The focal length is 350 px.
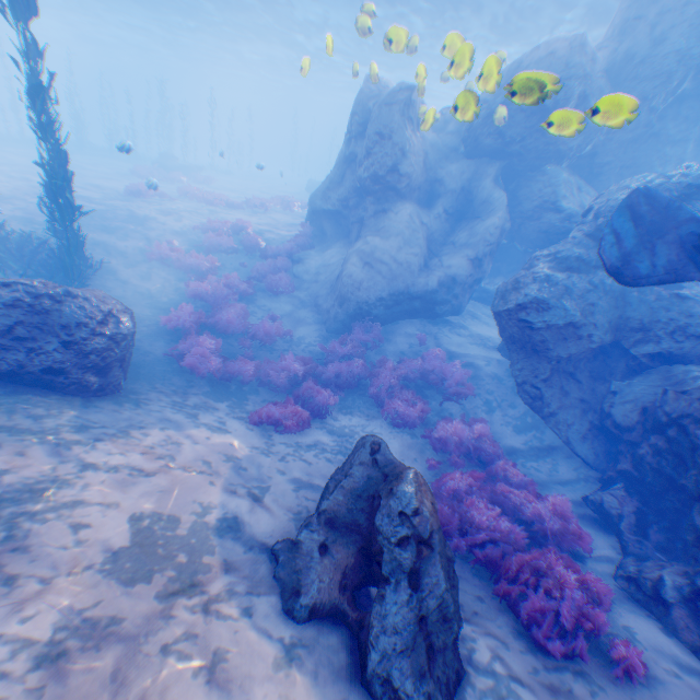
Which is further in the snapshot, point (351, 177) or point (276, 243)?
point (276, 243)

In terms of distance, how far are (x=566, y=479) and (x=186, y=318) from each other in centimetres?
1115

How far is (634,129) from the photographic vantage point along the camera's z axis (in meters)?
12.9

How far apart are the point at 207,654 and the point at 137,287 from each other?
12519mm

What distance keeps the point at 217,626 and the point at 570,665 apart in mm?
4151

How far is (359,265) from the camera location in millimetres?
12195

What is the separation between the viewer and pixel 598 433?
8.44 m

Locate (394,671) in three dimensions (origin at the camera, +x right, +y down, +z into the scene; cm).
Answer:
(41, 299, 326)

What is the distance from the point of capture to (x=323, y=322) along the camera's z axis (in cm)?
1288

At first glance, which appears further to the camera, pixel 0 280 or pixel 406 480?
pixel 0 280

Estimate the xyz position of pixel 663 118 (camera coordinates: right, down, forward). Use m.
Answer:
(11.80, -8.71, 13.18)

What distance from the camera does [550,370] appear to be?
8.72m

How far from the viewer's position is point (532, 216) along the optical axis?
13211 millimetres

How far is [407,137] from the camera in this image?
12.1 meters

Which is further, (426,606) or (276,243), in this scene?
(276,243)

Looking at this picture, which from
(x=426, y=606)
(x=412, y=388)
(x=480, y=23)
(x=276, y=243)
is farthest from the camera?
(x=480, y=23)

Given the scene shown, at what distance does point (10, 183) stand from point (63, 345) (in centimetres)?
1856

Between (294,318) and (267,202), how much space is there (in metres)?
15.3

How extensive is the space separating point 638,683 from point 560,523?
2.52 metres

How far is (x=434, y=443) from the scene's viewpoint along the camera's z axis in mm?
8555

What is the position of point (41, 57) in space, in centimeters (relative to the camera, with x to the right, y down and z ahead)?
(-712, -674, 806)

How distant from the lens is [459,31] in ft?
78.9

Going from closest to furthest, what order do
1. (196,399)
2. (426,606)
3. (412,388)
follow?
(426,606)
(196,399)
(412,388)
